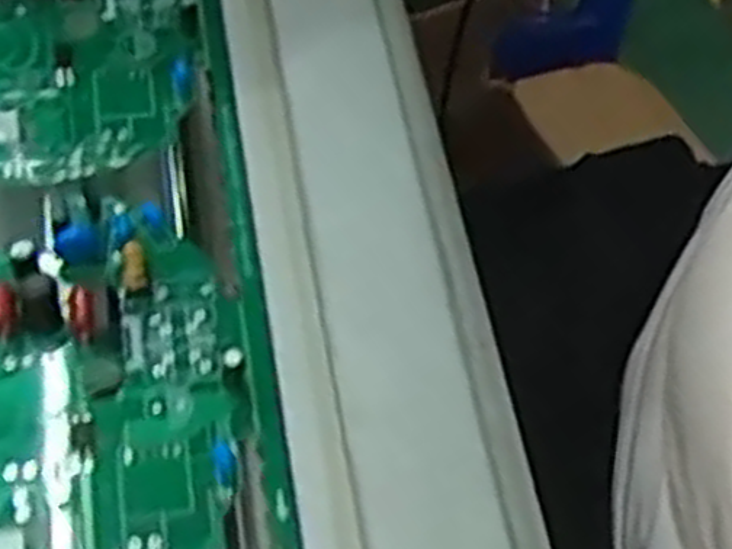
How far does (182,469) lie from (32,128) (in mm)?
97

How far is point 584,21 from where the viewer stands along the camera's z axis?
3.737 feet

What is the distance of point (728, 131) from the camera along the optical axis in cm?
137.1

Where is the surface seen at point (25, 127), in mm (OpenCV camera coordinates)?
(-83, -36, 276)

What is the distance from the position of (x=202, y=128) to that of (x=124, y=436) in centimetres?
10.2

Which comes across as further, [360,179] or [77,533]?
[360,179]

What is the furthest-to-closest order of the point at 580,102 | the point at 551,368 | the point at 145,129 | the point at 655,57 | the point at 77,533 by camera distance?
the point at 655,57 > the point at 580,102 > the point at 551,368 > the point at 145,129 > the point at 77,533

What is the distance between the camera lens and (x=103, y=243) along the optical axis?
0.257 metres

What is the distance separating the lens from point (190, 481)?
235 millimetres

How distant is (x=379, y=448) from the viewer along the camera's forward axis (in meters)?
0.229

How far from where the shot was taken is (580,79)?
1.105 metres

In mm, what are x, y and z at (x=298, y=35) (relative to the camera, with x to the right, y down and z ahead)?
(-17, -61, 290)

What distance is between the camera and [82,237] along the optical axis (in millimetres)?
253

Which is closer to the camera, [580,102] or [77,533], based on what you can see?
[77,533]

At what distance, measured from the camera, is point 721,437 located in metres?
0.310

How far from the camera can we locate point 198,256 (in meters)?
0.265

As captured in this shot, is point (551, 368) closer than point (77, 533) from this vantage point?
No

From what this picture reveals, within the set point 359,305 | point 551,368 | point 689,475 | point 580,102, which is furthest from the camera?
point 580,102

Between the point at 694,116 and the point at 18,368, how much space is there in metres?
1.245

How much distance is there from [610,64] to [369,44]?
0.887 meters

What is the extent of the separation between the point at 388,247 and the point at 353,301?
0.018 m

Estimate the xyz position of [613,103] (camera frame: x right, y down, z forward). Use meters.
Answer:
(0.239, -0.165, 1.104)

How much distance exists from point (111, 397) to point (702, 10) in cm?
129.0
